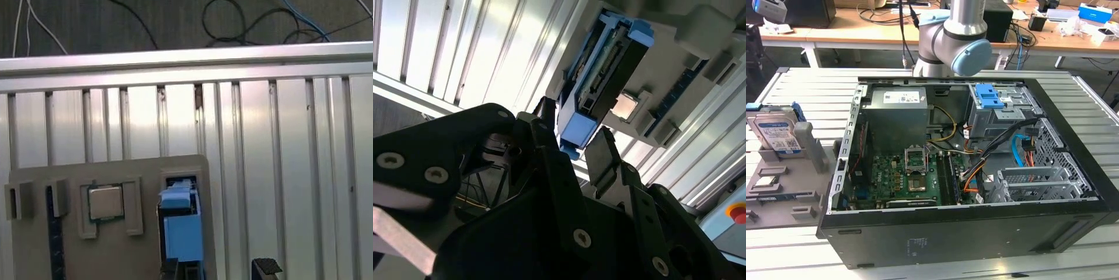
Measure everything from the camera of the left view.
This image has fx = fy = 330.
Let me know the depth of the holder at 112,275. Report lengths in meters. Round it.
I'd say 0.33 m.
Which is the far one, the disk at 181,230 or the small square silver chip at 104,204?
That's the small square silver chip.
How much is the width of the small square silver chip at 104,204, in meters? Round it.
Best guess: 0.03 m.
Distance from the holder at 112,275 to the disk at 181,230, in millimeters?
Just about 186 mm.
